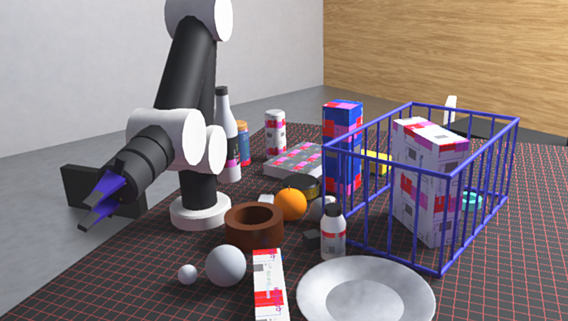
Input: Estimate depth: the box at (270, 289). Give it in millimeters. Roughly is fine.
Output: I'd say 704 mm.
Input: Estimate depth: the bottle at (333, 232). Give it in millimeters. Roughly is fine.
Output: I'd say 811 mm.
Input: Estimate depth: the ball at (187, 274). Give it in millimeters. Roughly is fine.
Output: I'd say 772 mm.
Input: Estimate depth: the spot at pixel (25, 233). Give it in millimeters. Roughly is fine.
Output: I'd say 2530 mm.
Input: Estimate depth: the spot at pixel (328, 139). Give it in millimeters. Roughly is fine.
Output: I'd say 1047 mm.
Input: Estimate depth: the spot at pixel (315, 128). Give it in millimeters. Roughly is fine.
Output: I'd say 1526 mm.
